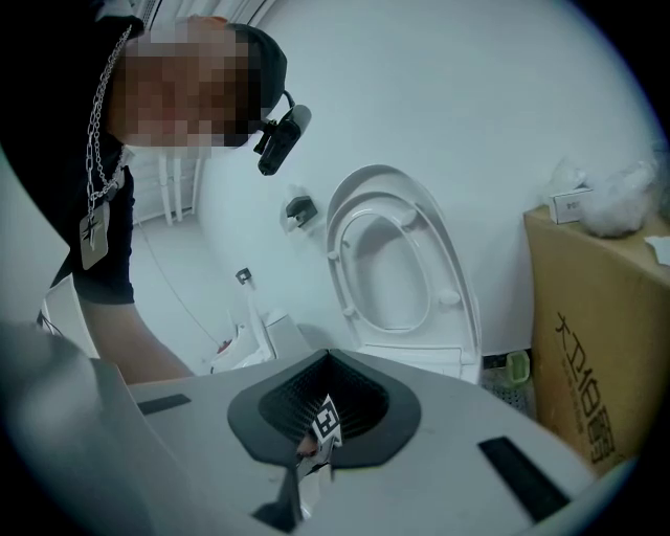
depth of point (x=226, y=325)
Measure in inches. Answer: Roughly 76.2 inches.
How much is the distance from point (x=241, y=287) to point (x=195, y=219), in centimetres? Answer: That's roughly 159.8 centimetres.
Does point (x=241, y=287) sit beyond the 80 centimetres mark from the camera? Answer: Yes
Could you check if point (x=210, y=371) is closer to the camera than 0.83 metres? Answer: No
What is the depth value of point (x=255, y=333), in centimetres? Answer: 101.0 centimetres or so.
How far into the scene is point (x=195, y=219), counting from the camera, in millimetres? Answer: Close to 2082 millimetres.
